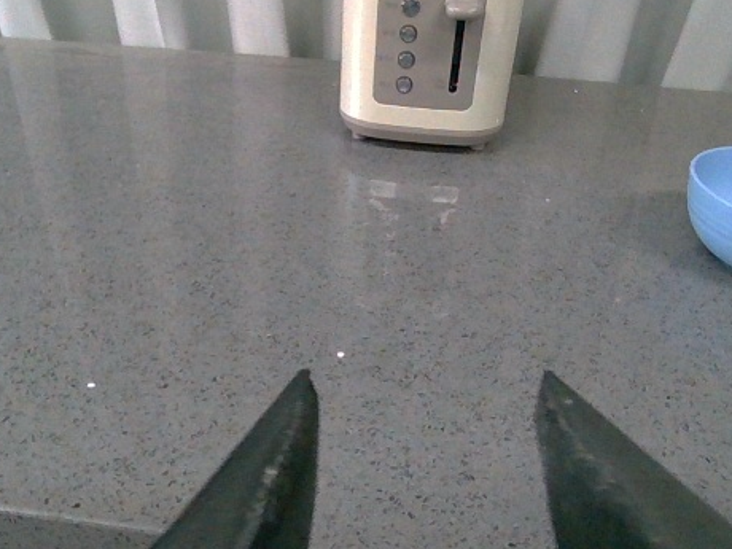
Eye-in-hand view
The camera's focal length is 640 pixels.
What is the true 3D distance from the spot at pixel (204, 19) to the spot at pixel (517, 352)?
Approx. 674 millimetres.
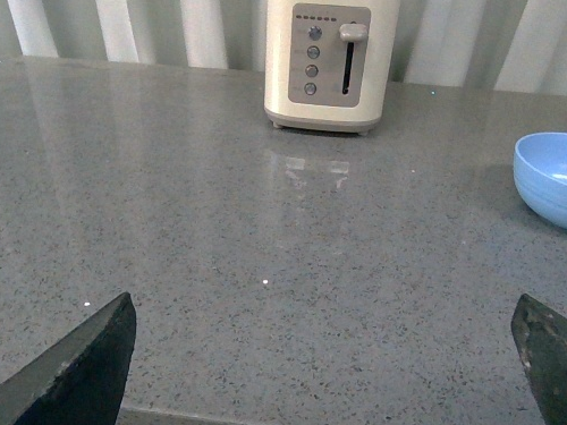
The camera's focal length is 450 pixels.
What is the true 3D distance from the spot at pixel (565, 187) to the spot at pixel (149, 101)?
Approx. 541 millimetres.
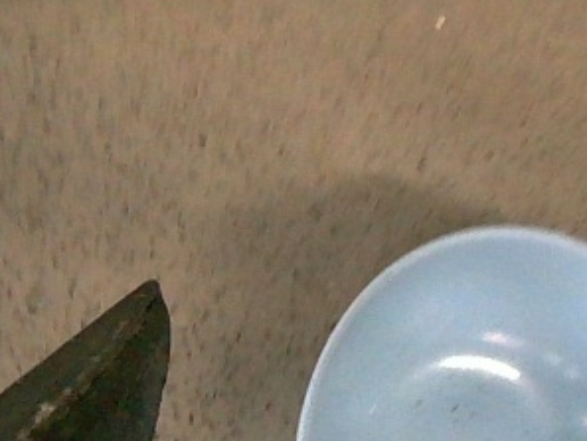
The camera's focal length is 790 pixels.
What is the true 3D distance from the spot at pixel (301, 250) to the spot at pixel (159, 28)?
Approx. 92 millimetres.
